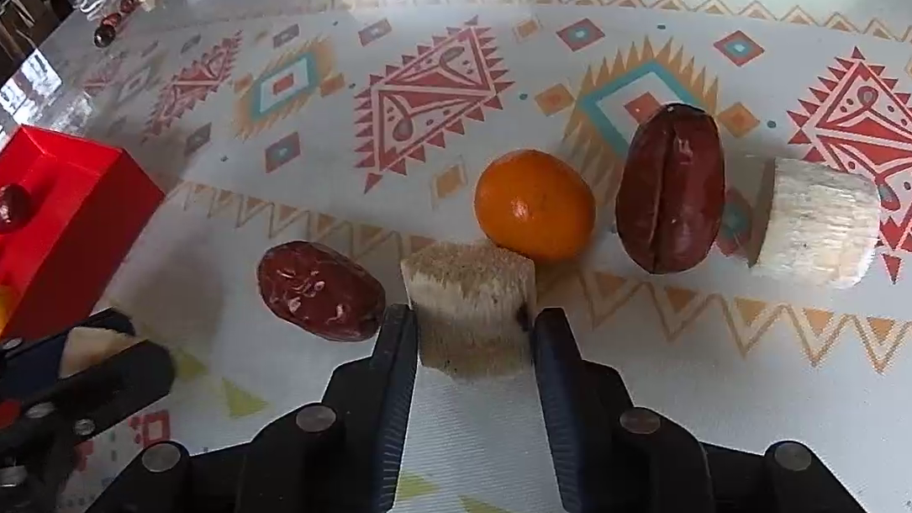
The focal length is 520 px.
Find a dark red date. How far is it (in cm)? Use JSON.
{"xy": [311, 288], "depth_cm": 13.9}
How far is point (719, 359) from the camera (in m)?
0.120
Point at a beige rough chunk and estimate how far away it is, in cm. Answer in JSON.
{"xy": [470, 295], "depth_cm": 11.6}
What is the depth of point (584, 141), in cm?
18.1
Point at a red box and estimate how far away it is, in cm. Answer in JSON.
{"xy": [92, 196], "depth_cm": 19.1}
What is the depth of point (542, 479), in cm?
11.3
